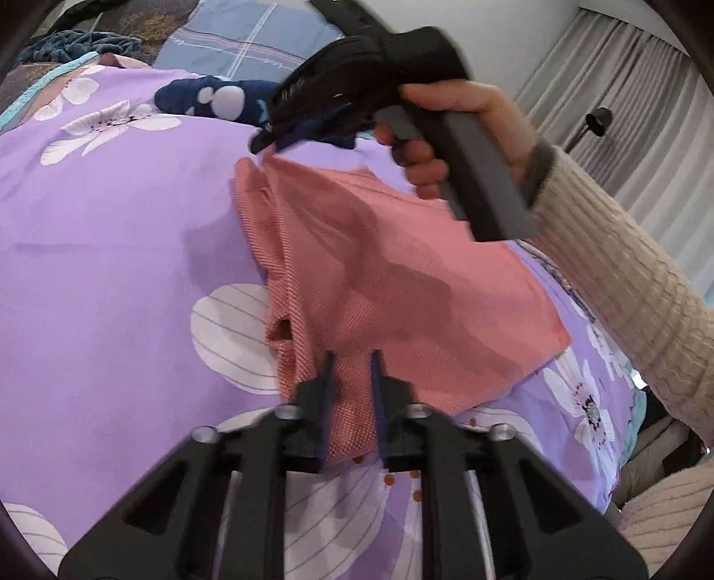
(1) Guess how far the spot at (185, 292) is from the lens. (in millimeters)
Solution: 121
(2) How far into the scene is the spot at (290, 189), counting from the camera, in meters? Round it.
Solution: 0.20
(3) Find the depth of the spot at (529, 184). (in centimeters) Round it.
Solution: 12
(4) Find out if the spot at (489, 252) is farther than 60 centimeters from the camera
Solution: No
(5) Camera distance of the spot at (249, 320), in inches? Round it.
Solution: 5
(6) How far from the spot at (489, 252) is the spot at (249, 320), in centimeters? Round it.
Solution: 32
